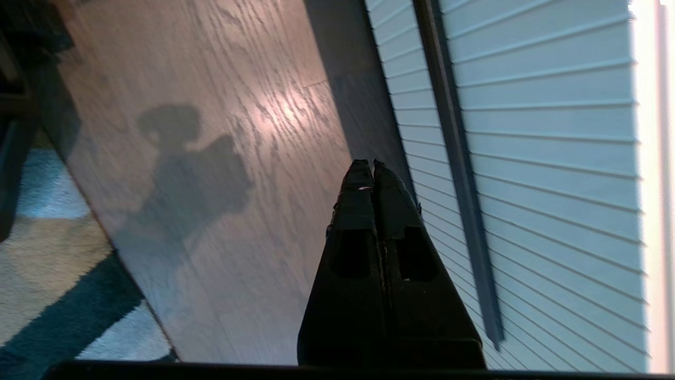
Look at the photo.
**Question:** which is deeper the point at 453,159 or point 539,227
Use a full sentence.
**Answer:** In this photo, of the point at 453,159 and point 539,227, the more distant one is the point at 453,159.

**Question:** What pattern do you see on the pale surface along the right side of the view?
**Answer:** It has evenly spaced parallel lines running across it, like slats.

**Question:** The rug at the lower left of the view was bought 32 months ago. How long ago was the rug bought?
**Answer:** The rug was bought 32 months ago.

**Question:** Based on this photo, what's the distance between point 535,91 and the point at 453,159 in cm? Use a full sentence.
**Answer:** From point 535,91 to the point at 453,159 it is 11.1 cm.

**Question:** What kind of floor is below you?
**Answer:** Wood-look flooring

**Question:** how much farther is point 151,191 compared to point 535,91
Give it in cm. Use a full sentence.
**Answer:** Subtracting the depth of point 535,91 from that of point 151,191 gives 27.1 cm.

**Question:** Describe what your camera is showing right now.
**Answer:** A black gripper points over a wood-look floor with a shadow on it, with a multicoloured rug at the lower left and a pale slatted surface with a dark bar on the right.

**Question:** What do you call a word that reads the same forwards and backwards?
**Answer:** A palindrome

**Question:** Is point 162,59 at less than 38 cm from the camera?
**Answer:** no

